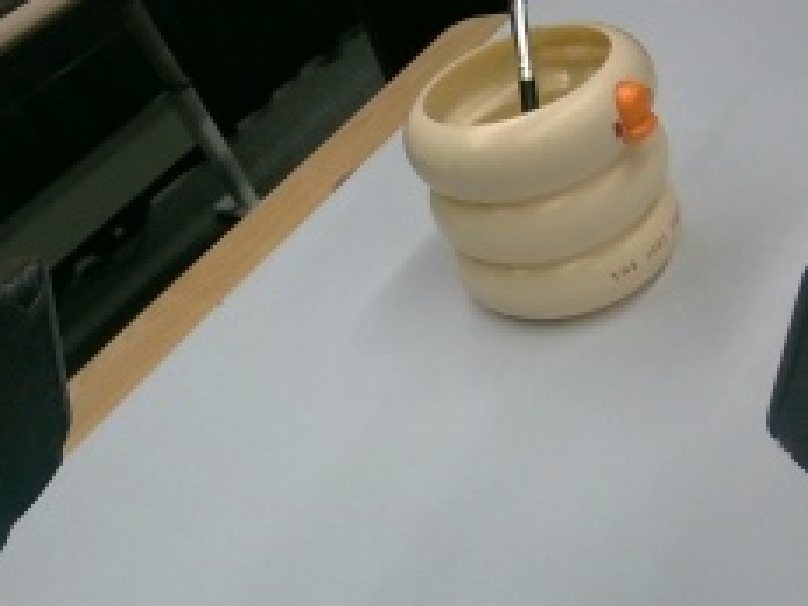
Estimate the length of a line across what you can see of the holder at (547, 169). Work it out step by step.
Physical size ≈ 9.4 cm
Edge pixels: (431, 193), (666, 152)
Size in pixels = √((666 − 431)² + (193 − 152)²) = 239 px
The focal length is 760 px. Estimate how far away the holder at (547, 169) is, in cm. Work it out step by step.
Depth = focal length × physical size / size in pixels = 760 × 9.4 / 239 = 29.9 cm
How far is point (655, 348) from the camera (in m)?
0.309
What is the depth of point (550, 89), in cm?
35.6
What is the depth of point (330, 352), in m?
0.393
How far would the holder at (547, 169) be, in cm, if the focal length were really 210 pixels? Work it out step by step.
Depth = focal length × physical size / size in pixels = 210 × 9.4 / 239 = 8.3 cm
